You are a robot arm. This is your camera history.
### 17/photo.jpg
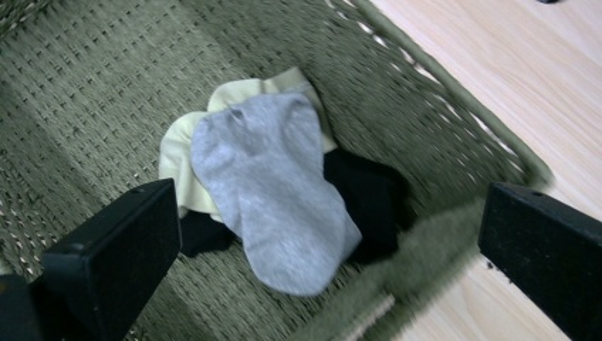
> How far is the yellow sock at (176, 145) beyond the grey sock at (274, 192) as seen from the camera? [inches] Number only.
1.6
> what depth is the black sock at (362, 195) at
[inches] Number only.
8.4
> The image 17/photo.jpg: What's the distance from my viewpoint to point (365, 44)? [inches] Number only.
7.0
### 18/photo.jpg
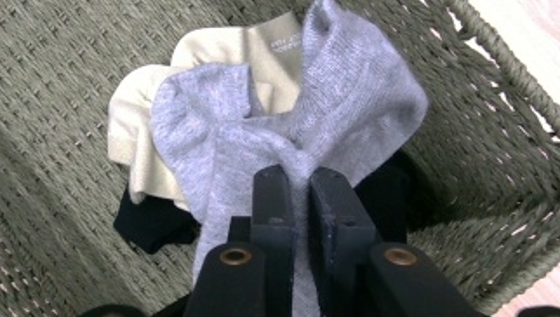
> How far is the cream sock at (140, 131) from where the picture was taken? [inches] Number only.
8.6
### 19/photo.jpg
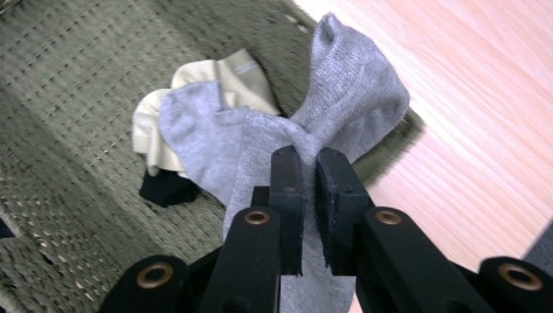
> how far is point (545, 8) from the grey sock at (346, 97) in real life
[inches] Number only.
14.7
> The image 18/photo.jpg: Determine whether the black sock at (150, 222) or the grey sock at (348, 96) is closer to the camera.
grey sock
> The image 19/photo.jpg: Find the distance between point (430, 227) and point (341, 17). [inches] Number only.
9.6
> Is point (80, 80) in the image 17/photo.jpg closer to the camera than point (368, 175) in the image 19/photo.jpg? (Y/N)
N
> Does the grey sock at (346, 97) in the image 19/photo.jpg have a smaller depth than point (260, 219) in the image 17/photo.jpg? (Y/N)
Y
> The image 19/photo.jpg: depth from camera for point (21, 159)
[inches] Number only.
11.9
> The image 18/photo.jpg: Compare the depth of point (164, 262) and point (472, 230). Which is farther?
point (164, 262)
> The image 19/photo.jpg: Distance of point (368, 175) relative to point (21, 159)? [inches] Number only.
13.3
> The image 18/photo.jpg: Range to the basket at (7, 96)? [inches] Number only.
9.9
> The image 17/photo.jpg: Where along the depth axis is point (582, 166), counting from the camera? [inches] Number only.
10.2
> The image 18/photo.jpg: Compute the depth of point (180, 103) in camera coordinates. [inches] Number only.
8.1
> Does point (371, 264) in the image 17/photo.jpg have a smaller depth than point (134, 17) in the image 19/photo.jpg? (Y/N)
Y
